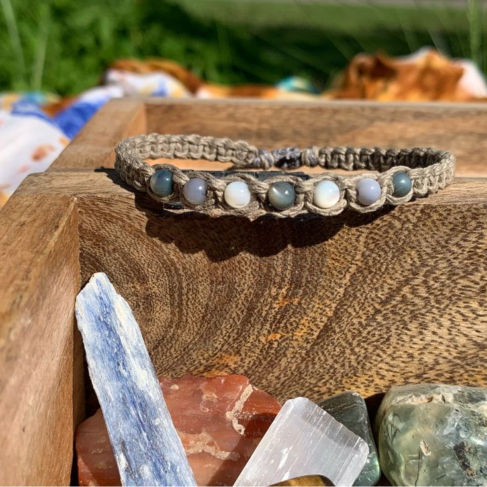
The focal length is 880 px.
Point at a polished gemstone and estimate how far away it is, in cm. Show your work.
Location: (198, 427)
Edge pixels: (77, 458), (280, 407)
Apparent size = sqrt((280 - 77)**2 + (458 - 407)**2) = 209 px
Physical size ~ 4.3 cm
Distance = focal length * physical size / apparent size = 880 * 4.3 / 209 = 18.1 cm
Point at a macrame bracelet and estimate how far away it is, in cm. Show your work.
Location: (279, 186)
Edge pixels: (115, 168), (451, 178)
Apparent size = sqrt((451 - 115)**2 + (178 - 168)**2) = 336 px
Physical size ~ 6.7 cm
Distance = focal length * physical size / apparent size = 880 * 6.7 / 336 = 17.5 cm
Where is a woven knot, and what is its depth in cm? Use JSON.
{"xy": [287, 157], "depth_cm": 22.3}
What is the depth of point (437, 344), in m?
0.189
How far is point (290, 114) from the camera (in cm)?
26.6
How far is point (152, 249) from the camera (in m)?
0.181
